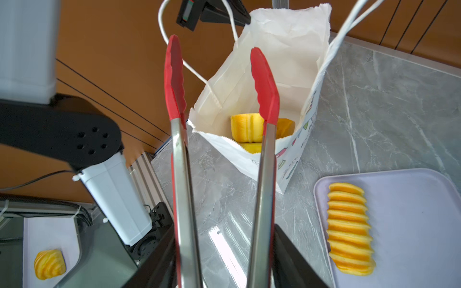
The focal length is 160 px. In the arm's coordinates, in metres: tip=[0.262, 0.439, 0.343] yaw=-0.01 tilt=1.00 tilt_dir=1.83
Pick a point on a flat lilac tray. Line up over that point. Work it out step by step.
Flat lilac tray: pixel (411, 224)
Where the gripper would land: (226, 232)
Offset right in the picture: about 0.228 m
Offset up in the picture: about 0.014 m
Picture right, in the arm's axes = (cos(yaw), sin(yaw)) = (cos(-0.01), sin(-0.01)) = (1.000, -0.010)
Picture up, in the arm's axes = (-sin(yaw), cos(yaw)) = (0.010, 1.000)
Move = offset right * picture right + offset up * picture up = 0.228 * (1.000, -0.010) + 0.014 * (0.010, 1.000) = (0.228, 0.012) m
Goal = tip + move = (0.262, 0.439) + (0.228, 0.012) = (0.490, 0.451) m
Length of the move = sqrt(0.228^2 + 0.012^2) = 0.228 m
Already lined up (within 0.02 m)? 0.228 >= 0.02, so no
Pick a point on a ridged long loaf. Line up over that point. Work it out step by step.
Ridged long loaf: pixel (349, 227)
Where the gripper would land: (226, 232)
Offset right in the picture: about 0.124 m
Offset up in the picture: about 0.009 m
Picture right, in the arm's axes = (cos(yaw), sin(yaw)) = (cos(-0.01), sin(-0.01)) = (1.000, -0.010)
Picture up, in the arm's axes = (-sin(yaw), cos(yaw)) = (0.010, 1.000)
Move = offset right * picture right + offset up * picture up = 0.124 * (1.000, -0.010) + 0.009 * (0.010, 1.000) = (0.124, 0.008) m
Goal = tip + move = (0.262, 0.439) + (0.124, 0.008) = (0.386, 0.447) m
Length of the move = sqrt(0.124^2 + 0.008^2) = 0.124 m
Already lined up (within 0.02 m)? 0.124 >= 0.02, so no
